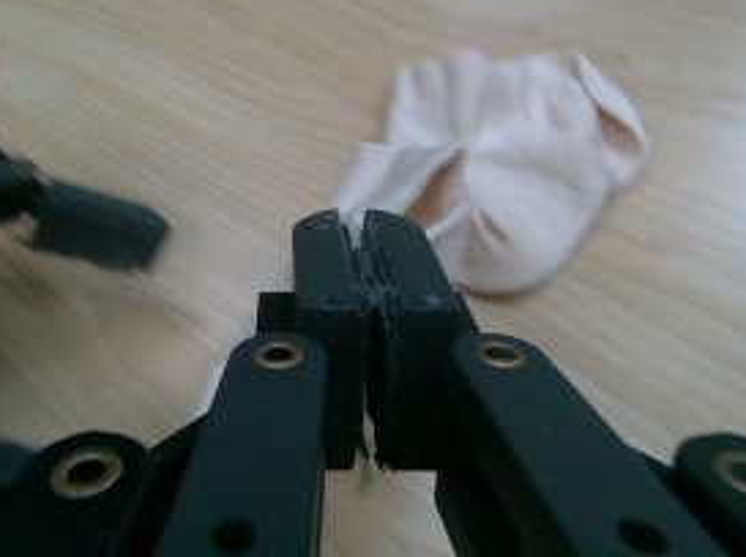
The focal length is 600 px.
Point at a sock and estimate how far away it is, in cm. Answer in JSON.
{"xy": [520, 176], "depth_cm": 21.0}
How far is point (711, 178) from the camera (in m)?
0.214
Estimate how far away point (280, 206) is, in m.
0.226
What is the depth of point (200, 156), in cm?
24.7
